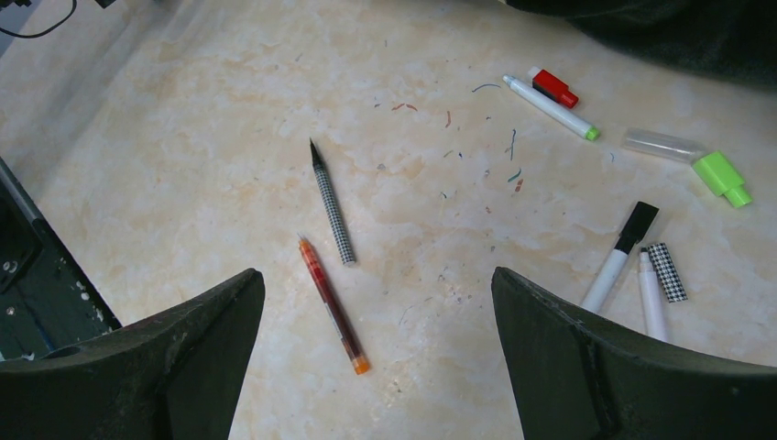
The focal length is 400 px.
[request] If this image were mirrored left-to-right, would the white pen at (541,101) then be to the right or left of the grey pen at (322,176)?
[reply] left
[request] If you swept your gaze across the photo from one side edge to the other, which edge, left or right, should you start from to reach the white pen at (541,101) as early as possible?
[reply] right
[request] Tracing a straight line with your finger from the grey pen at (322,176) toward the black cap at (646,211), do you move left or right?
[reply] right
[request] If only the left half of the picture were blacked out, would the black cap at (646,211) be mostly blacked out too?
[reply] no
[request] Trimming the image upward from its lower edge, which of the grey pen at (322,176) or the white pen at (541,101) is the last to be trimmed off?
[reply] the white pen
